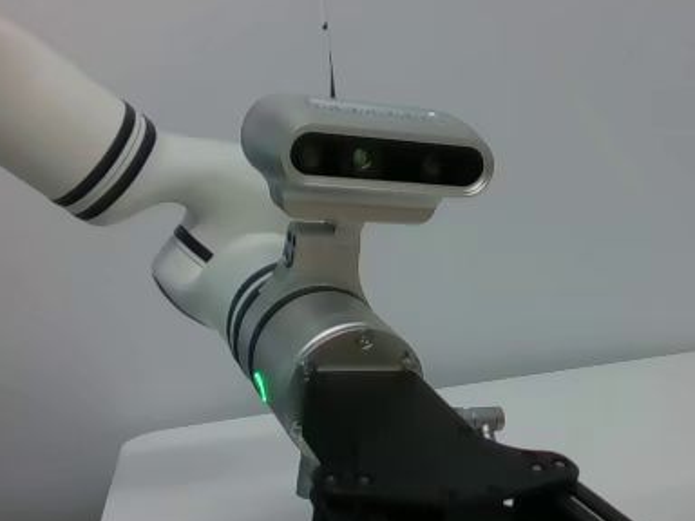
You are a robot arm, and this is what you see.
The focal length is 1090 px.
I want to know how far point (46,288) is from the camera.
=> I'd estimate 850 mm.
I want to know how far point (663,170) is from the camera.
=> I'd estimate 875 mm.
I want to know how far point (399,17) is from the camera.
=> I'd estimate 840 mm.
